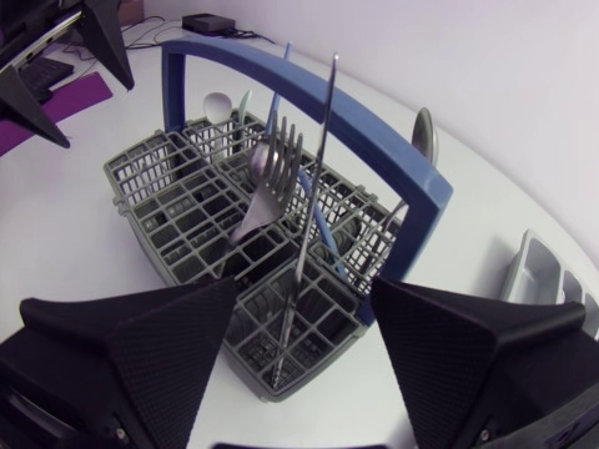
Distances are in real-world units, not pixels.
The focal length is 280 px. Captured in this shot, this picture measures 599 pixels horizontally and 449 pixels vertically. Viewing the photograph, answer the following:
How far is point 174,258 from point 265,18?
970 millimetres

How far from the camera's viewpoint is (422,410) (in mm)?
66

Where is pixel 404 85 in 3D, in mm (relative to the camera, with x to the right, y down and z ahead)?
(261, -343, 608)

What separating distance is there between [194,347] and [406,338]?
64mm

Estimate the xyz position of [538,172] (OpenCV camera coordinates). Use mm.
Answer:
(533, -108, 459)

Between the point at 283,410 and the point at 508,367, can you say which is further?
the point at 283,410

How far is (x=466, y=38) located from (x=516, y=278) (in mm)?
507

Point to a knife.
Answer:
(316, 178)

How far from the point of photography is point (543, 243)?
0.999ft

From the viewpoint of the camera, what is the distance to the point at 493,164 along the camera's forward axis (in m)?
0.539

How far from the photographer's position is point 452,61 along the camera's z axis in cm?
48.9

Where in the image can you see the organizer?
[538,270]

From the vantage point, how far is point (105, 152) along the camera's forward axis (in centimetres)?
37.0

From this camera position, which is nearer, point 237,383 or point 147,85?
point 237,383

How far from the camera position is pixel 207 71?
0.598 m

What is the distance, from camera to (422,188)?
8.4 centimetres

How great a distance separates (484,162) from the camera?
52.7cm

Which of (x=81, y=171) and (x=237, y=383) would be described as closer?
(x=237, y=383)

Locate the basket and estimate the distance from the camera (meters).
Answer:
(206, 218), 0.177 meters

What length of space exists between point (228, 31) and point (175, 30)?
271 mm
